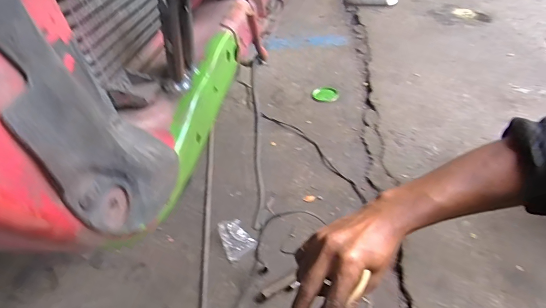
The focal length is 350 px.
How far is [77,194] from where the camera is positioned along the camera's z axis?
0.176 metres

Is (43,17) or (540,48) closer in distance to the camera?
(43,17)

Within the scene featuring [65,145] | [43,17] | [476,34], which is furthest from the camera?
[476,34]

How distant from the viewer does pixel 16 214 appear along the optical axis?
0.493 ft

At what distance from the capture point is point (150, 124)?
0.983ft

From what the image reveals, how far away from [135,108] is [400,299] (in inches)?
26.73

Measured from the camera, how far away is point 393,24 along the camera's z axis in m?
1.786

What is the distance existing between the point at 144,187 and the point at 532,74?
1483 mm

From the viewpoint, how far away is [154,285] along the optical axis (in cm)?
85.1

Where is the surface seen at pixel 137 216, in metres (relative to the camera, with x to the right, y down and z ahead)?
(-0.085, 0.039, 0.224)

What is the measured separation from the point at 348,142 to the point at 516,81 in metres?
0.677

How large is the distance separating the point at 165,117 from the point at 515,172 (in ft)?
1.108

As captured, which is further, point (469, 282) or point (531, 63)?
point (531, 63)

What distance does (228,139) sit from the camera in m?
1.287

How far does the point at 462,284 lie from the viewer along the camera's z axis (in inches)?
28.82

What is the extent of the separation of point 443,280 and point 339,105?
74.2 cm

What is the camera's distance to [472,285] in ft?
2.393

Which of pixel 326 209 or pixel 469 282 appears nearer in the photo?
pixel 469 282

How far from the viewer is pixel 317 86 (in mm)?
1480

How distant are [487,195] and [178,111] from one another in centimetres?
31.2

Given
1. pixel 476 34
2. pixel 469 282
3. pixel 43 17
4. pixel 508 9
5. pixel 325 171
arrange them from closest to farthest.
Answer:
pixel 43 17
pixel 469 282
pixel 325 171
pixel 476 34
pixel 508 9

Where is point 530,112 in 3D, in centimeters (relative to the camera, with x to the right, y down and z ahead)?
(84.1, -13.7, 113.9)

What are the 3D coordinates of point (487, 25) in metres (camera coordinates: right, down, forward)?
(1.025, -0.616, 1.654)
